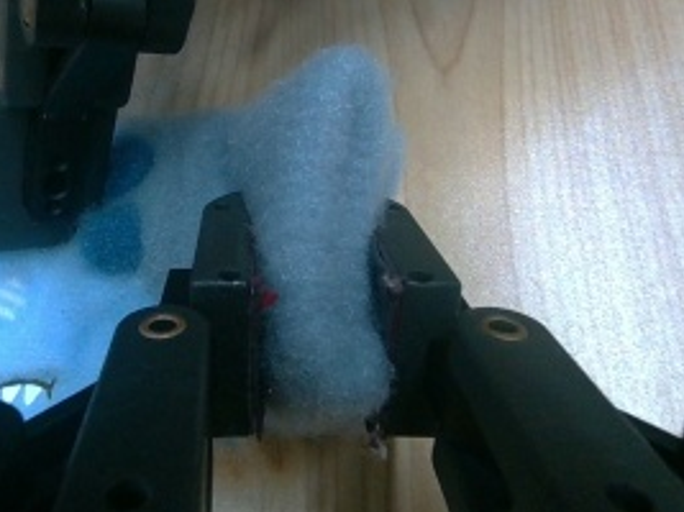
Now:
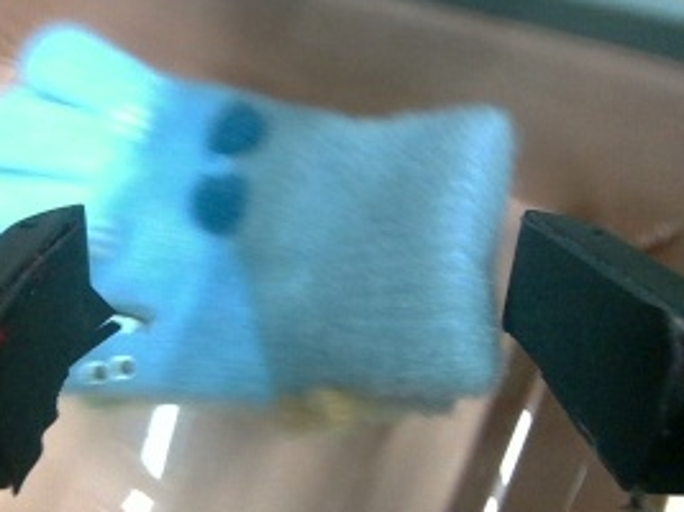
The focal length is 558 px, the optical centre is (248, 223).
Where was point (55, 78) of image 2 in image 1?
moved
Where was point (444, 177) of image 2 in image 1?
moved
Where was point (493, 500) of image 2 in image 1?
out of view
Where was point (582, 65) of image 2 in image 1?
out of view
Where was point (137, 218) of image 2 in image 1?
moved
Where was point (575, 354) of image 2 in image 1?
on the gripper
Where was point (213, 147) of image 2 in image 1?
moved
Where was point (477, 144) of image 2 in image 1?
moved
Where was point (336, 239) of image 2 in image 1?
moved
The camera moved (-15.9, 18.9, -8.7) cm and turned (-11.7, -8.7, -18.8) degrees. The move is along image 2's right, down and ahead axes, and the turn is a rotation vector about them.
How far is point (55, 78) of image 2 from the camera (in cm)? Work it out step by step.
Same point in image 1: it moved, so can't triangulate
Estimated depth ≈ 14.3 cm
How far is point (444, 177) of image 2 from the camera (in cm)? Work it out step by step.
Same point in image 1: it moved, so can't triangulate
Estimated depth ≈ 10.5 cm
